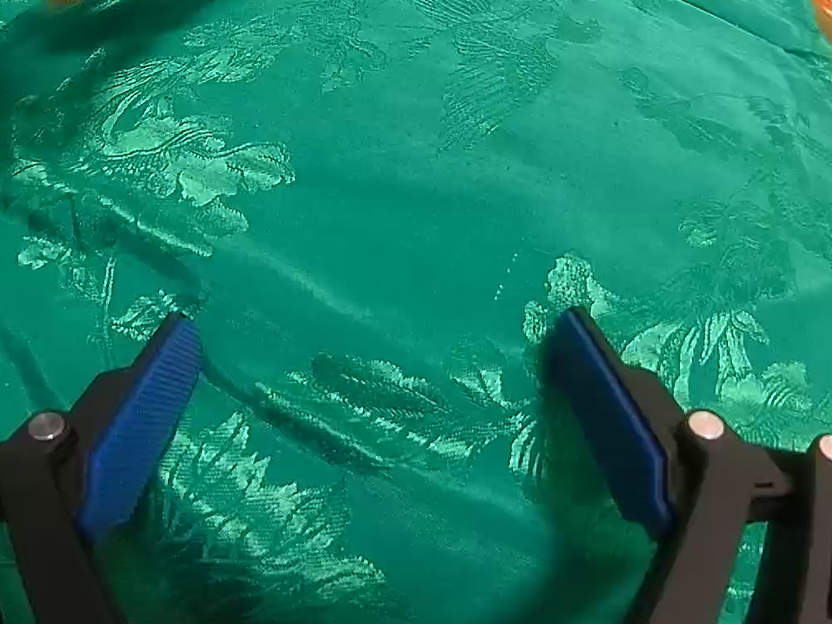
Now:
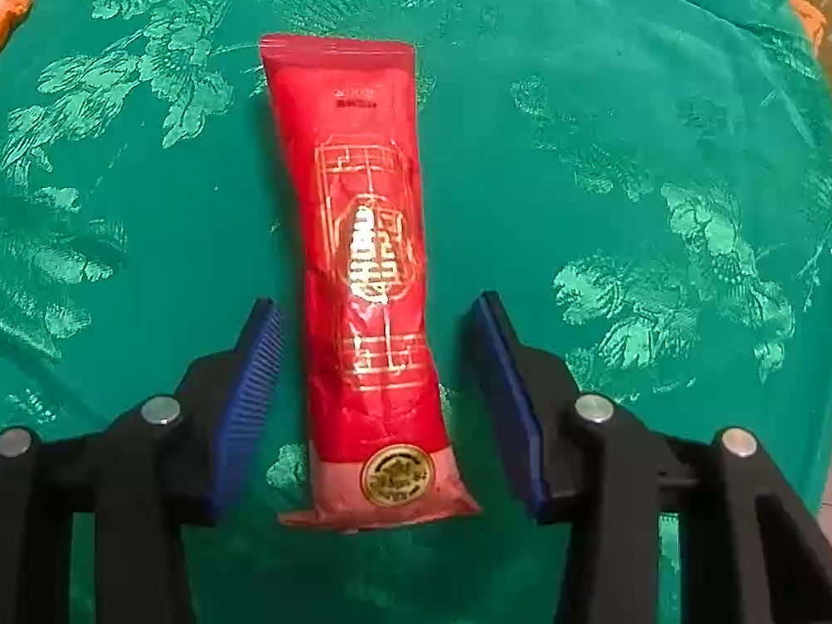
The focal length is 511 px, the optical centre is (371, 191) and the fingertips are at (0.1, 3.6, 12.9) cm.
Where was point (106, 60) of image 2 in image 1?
[254, 26]
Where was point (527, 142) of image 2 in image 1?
[636, 116]
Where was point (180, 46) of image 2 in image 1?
[329, 22]
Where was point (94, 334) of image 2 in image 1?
[250, 238]
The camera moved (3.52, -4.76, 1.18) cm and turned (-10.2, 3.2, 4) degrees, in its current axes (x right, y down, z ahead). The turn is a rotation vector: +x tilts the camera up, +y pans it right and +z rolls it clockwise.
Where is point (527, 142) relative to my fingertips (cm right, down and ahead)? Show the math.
Match in image 1: (636, 116)
Lens distortion: too large to triangulate
Depth by eye ≈ 14.7 cm
Right of the camera = (x - centre x) · depth / focal length = (527 - 371) · 14.7 / 511 = 4.5 cm
Down from the camera = (y - centre y) · depth / focal length = (142 - 191) · 14.7 / 511 = -1.4 cm
From the fingertips = (right, down, depth) - fingertips = (4.5, -1.4, 14.7) - (0.1, 3.6, 12.9) = (4.4, -5.0, 1.8) cm
If I closed now, would that point be between the fingertips? no
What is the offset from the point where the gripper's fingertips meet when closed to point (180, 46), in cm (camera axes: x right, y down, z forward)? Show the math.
Match in image 1: (329, 22)
Lens distortion: noticeable, but triangulation still works here
Corrected for the turn = (329, 22) rotated by (10.2, -3.2, -4) degrees = (279, -83)
Parallax in y = -83 - 46 = -129 px
Pixels from centre = -83 - 191 = -274 px
Depth = (focal length · move down - pixels from centre · move ahead) / parallax = (511 · (-4.76) - (-274) · 1.18) / (-129) = (-2432.36 - (-323.32)) / (-129) = -2109.04 / (-129) = 16.3 cm
Right of the camera ≈ -6.6 cm
Down from the camera ≈ -5.0 cm
From the fingertips = (right, down, depth) - fingertips = (-6.6, -5.0, 16.3) - (0.1, 3.6, 12.9) = (-6.7, -8.6, 3.4) cm
If I closed now, would that point be between the fingertips? no
